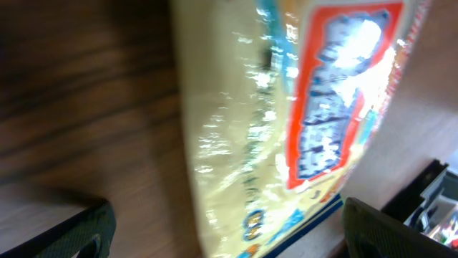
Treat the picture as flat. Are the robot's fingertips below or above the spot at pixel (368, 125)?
The robot's fingertips appear below the spot at pixel (368, 125) in the picture.
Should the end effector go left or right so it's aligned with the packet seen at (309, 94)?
Right, I think.
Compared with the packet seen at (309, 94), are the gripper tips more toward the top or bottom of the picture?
The gripper tips are closer to the bottom edge than the packet seen at (309, 94).
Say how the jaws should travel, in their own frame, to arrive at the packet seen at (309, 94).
It's 34 millimeters right, 43 millimeters up and 22 millimeters forward.
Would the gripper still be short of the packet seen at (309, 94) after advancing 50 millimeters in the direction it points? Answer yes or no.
No
